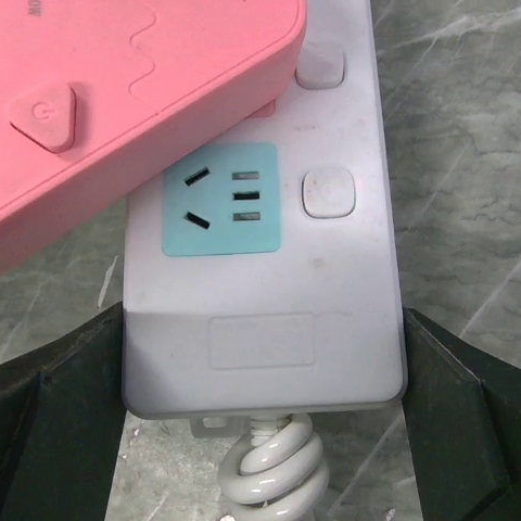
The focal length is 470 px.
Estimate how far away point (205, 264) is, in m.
0.123
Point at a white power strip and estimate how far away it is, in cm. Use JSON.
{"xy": [264, 331], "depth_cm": 12.4}
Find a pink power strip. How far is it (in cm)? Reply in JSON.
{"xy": [12, 107], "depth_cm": 9.9}
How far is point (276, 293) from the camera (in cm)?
12.6
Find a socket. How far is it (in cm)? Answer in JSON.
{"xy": [219, 221], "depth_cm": 12.5}
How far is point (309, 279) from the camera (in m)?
0.127
